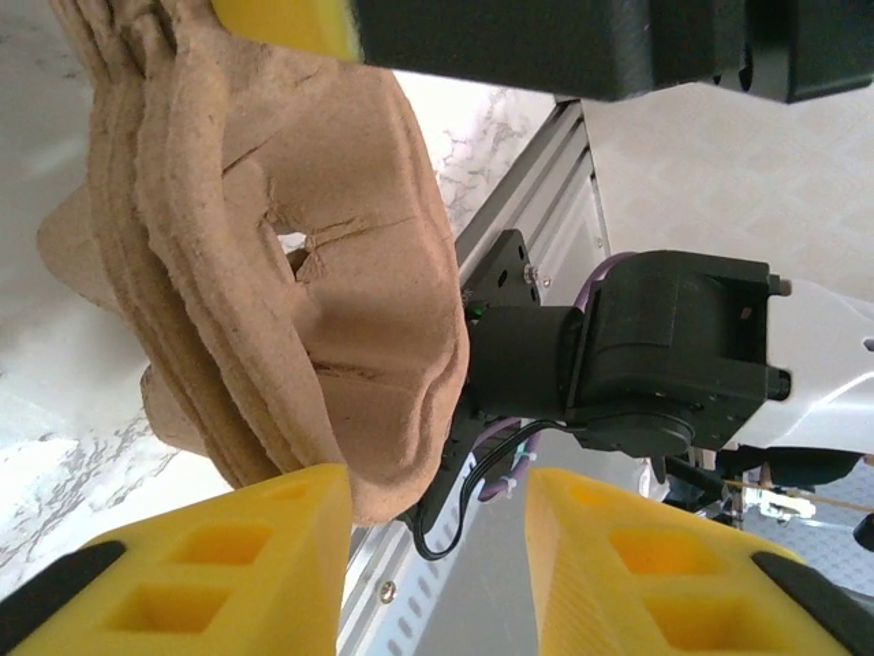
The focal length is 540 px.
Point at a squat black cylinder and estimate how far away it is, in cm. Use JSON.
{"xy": [523, 347], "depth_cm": 27.1}
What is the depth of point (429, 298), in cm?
16.4
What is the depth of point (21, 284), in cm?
13.0
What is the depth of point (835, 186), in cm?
45.4
